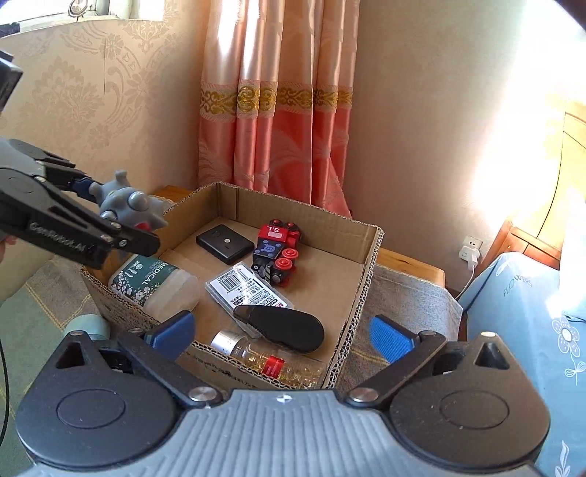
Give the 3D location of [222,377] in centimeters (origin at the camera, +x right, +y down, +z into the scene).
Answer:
(-4.5, 9.3, 18.3)

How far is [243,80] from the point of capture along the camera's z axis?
441mm

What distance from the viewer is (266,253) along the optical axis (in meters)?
0.320

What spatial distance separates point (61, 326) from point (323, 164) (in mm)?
719

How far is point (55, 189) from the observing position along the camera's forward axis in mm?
119

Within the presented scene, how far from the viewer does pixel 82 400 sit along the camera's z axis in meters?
0.043

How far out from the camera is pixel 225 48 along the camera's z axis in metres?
0.404

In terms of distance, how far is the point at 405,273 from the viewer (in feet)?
1.257

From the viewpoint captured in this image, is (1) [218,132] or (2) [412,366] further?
(1) [218,132]

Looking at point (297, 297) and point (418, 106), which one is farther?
point (418, 106)

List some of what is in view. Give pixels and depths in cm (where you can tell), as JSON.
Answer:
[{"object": "grey cloth", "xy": [403, 305], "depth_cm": 33.1}, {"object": "medical bottle", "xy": [154, 283], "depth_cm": 24.3}, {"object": "pink curtain", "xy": [275, 110]}, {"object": "red toy train", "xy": [277, 250], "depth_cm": 32.7}, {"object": "packet", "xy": [249, 290], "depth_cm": 28.7}, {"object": "black case", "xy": [225, 244], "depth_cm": 35.7}]

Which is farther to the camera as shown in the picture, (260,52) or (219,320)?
(260,52)

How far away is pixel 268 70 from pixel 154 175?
31.6 centimetres

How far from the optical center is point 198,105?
0.533 m

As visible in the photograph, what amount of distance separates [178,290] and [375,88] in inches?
36.99

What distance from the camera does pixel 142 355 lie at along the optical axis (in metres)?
0.069

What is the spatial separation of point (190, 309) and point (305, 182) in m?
0.558

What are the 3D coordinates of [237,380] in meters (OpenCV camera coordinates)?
(-0.032, 0.090, 0.174)
